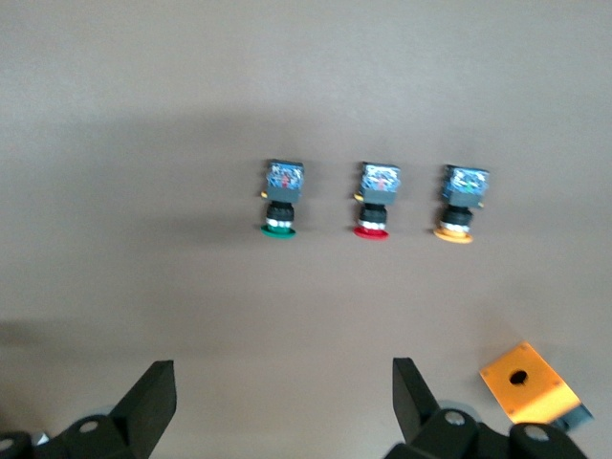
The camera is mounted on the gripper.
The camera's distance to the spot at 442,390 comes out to 484 millimeters.
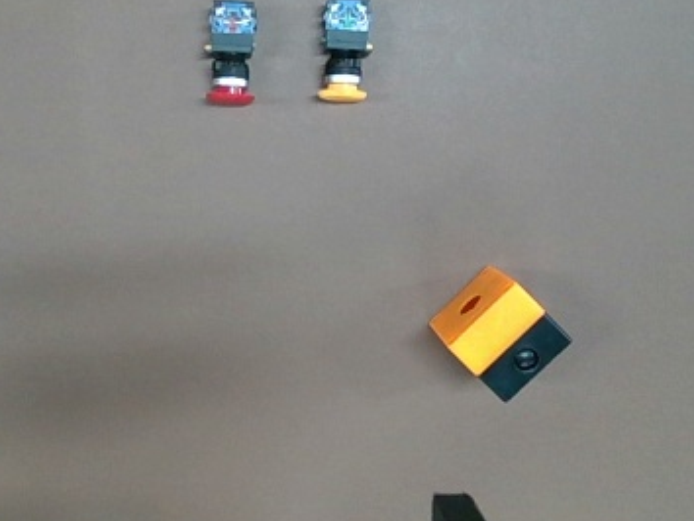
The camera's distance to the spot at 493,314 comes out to 588 millimeters.
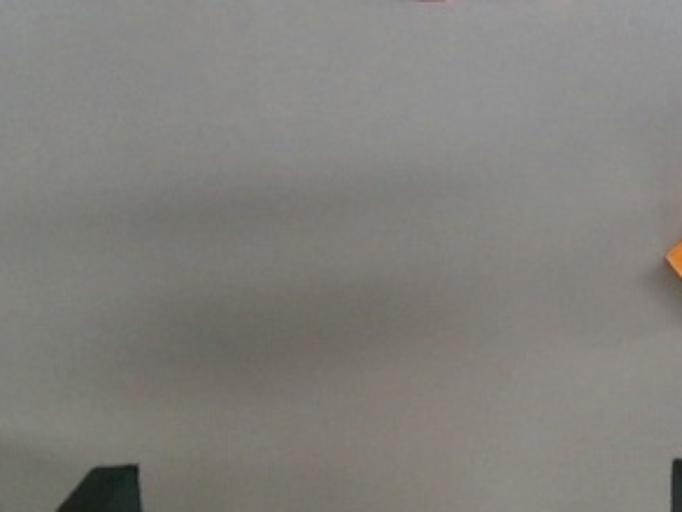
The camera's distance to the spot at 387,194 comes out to 645 millimeters.
